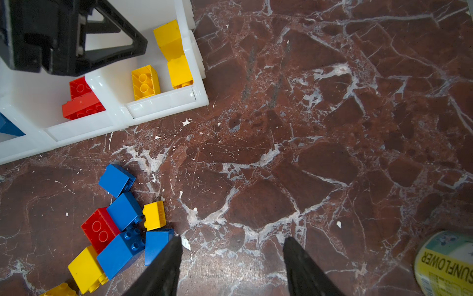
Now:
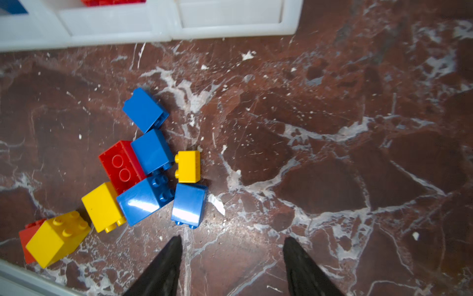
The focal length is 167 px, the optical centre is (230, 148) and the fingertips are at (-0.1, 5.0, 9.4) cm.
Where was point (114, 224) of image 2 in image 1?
[96, 282]
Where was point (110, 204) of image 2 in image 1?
[92, 265]
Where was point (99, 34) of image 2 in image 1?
[77, 135]
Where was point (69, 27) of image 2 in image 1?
[55, 136]
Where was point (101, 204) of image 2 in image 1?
[84, 267]
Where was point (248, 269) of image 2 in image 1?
[218, 294]
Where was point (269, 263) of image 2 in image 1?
[234, 283]
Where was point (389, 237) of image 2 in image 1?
[320, 231]
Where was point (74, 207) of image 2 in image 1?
[63, 279]
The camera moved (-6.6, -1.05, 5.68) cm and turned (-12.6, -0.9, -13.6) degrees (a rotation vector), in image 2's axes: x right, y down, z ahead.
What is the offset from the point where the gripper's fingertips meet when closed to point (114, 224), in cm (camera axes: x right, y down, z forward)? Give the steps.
In image 1: (96, 282)
Lens distortion: small, but non-square pixels can throw off triangulation
Depth ≈ 17.6 cm
Right of the camera ≈ -12.3 cm
Down from the camera ≈ 7.5 cm
From the fingertips = (right, down, depth) - fingertips = (-12.3, 7.5, 17.6) - (-0.1, 5.0, 9.4) = (-12.2, 2.5, 8.2) cm
Between the fingers? no
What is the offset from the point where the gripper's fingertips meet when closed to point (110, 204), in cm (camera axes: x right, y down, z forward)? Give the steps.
In image 1: (92, 265)
Lens distortion: small
With the camera's turn undone = (92, 265) rotated by (12.6, 0.9, 13.6) degrees = (92, 186)
Disparity in x = 92 - 110 = -18 px
Pixels from centre = 92 - 230 = -138 px
Depth = (focal length × move right - pixels from centre × move ahead) / disparity = (167 × (-6.6) - (-138) × 5.68) / (-18) = (-1102.2 - (-783.84)) / (-18) = -318.36 / (-18) = 17.7 cm
Right of the camera ≈ -12.7 cm
Down from the camera ≈ 5.5 cm
From the fingertips = (right, down, depth) - fingertips = (-12.7, 5.5, 17.7) - (-0.1, 5.0, 9.4) = (-12.6, 0.5, 8.3) cm
Between the fingers? no
